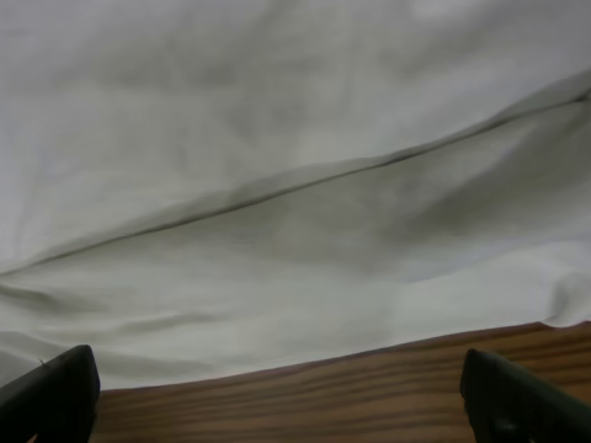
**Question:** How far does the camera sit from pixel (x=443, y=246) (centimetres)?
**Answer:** 15.3 cm

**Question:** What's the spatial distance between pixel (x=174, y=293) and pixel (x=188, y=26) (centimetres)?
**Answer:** 13.7 cm

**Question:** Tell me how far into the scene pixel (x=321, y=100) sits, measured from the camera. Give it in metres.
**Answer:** 0.138 m

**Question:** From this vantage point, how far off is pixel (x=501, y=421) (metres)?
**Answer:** 0.081 m

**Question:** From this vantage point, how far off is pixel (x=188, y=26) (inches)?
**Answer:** 5.4 in

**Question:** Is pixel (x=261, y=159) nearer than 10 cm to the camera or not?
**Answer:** no

